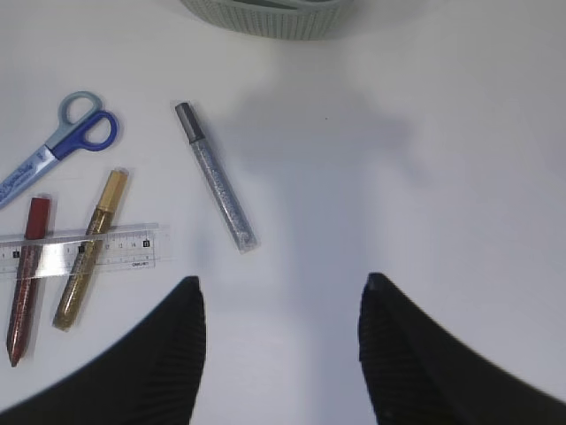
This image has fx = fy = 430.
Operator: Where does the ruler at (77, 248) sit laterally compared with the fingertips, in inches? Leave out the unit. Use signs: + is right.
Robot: -6.1
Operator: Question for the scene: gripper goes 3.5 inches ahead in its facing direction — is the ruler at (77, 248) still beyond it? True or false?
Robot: true
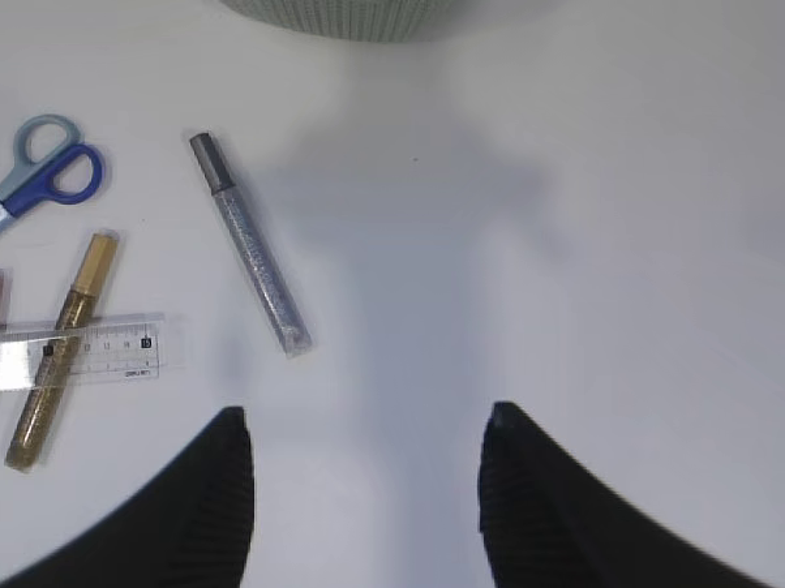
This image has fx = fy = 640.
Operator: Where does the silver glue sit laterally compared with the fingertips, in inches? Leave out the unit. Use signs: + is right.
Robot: -2.2
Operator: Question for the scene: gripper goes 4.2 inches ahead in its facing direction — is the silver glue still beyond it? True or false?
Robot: true
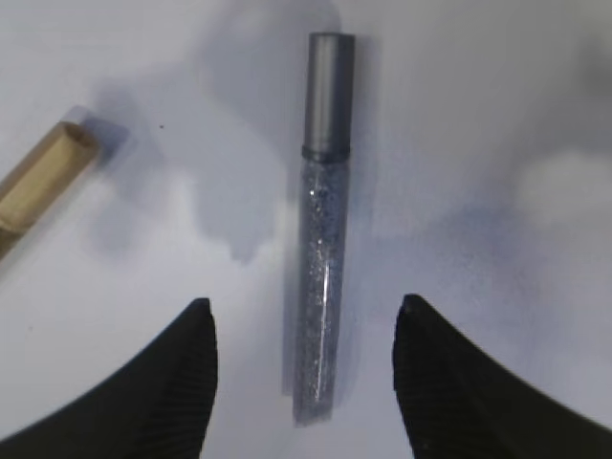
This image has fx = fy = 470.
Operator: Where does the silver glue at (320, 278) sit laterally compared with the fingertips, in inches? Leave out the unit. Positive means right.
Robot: 0.2
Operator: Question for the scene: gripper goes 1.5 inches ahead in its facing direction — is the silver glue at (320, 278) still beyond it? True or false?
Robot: false
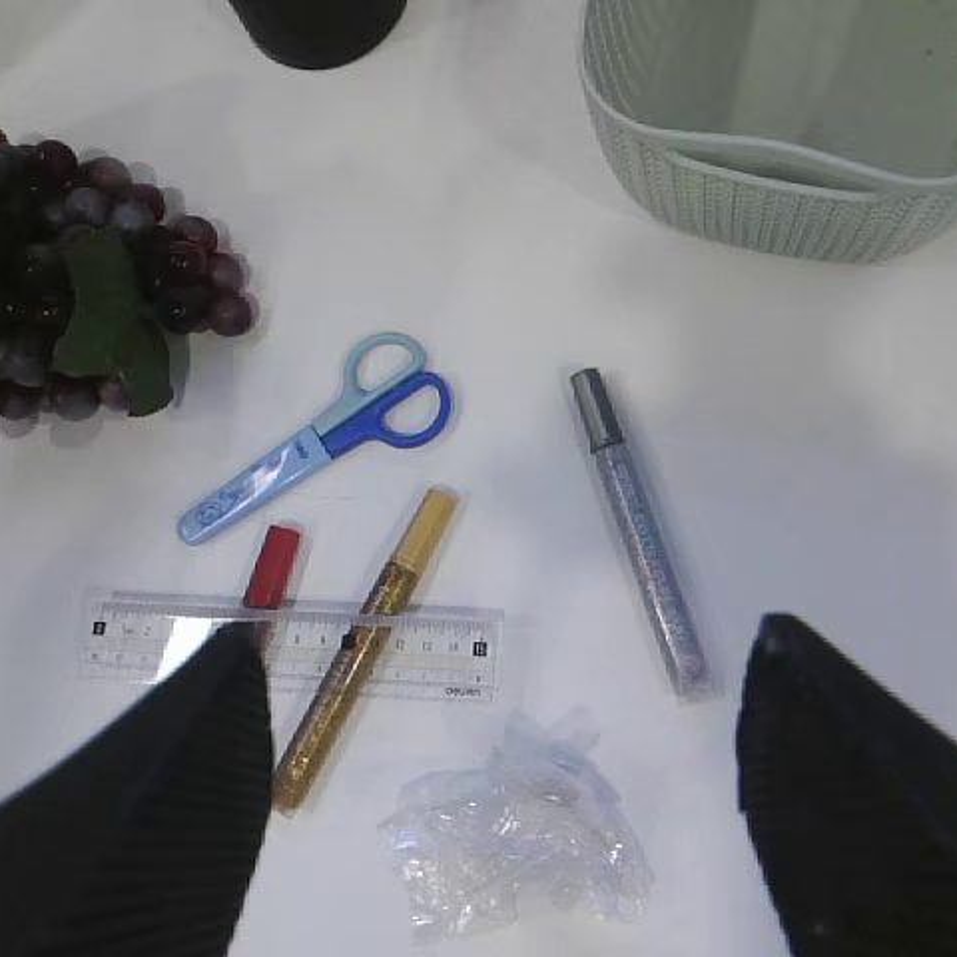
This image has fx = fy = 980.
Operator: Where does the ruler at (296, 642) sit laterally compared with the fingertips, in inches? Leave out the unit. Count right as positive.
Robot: -2.9
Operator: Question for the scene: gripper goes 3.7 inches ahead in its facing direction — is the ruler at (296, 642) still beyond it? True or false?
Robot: true
